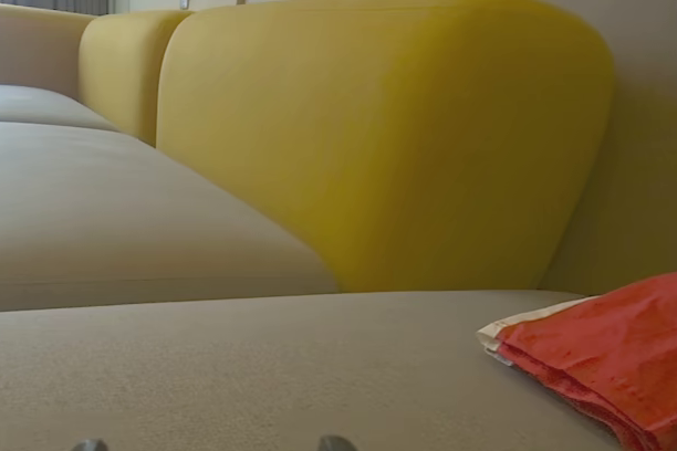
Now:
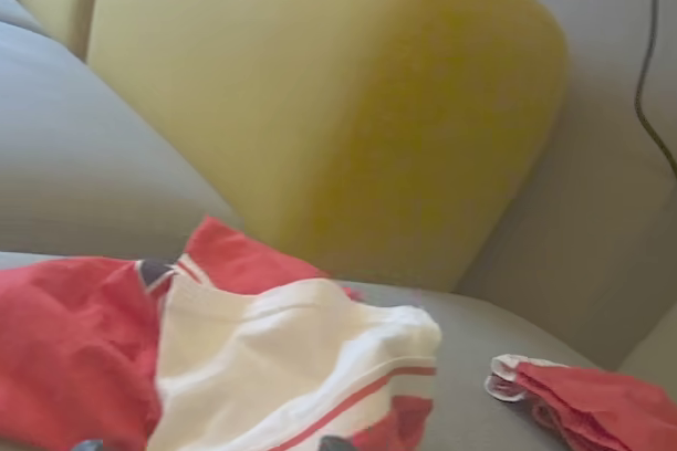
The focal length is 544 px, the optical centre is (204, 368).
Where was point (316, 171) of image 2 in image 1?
[386, 200]
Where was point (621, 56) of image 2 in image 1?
[662, 45]
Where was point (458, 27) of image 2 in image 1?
[497, 51]
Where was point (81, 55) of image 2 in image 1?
[151, 143]
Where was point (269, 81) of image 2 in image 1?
[329, 131]
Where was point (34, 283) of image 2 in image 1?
moved
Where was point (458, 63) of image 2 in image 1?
[503, 82]
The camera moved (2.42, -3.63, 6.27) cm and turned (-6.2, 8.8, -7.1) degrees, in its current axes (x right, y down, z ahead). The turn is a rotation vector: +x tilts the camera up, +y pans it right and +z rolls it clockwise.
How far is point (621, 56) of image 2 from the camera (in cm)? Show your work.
Match in image 1: (662, 45)
Lens distortion: too large to triangulate
Depth ≈ 60.2 cm
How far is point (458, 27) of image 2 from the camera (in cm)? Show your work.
Match in image 1: (497, 51)
Lens distortion: too large to triangulate
Depth ≈ 55.5 cm
